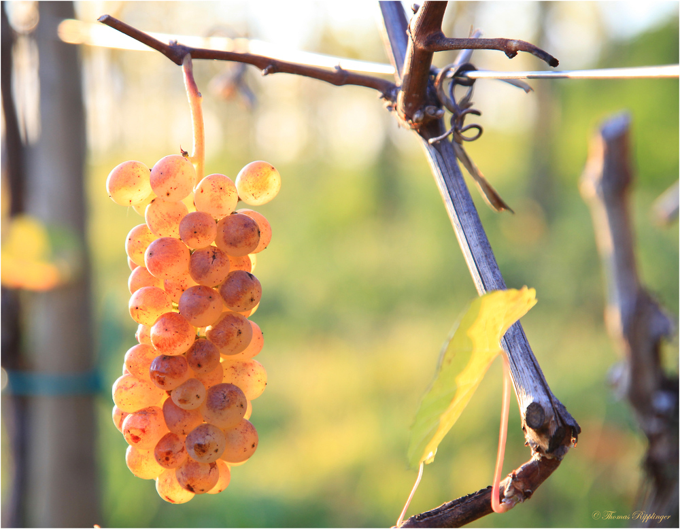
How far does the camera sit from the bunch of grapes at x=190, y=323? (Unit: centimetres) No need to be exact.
23cm from the camera.
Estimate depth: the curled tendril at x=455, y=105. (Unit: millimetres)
It's 241mm away.
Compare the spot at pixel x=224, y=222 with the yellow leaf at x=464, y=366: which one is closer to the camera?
The yellow leaf at x=464, y=366, I think.
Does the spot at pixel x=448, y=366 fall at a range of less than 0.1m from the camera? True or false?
false
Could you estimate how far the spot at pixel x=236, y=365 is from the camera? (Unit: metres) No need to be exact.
I'd say 0.25m.
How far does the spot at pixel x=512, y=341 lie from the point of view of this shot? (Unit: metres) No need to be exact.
It's roughly 0.21m from the lens.
